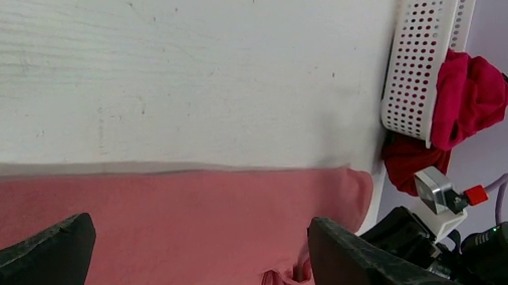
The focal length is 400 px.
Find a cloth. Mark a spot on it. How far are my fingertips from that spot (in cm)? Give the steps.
Where the fingertips would meet: at (199, 224), depth ≈ 14.9 cm
Cloth: at (474, 91), depth ≈ 59.9 cm
Ahead = object depth − fingertip depth = 59.9 − 14.9 = 45.0 cm
Right of the fingertips ≈ 40.6 cm
Down from the fingertips ≈ -15.3 cm
Straight-line distance = √(ahead² + right² + down²) = √(45.0² + 40.6² + (-15.3)²) = 62.5 cm
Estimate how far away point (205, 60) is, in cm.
28.0
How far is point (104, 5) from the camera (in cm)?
20.5
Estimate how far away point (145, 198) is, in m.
0.257
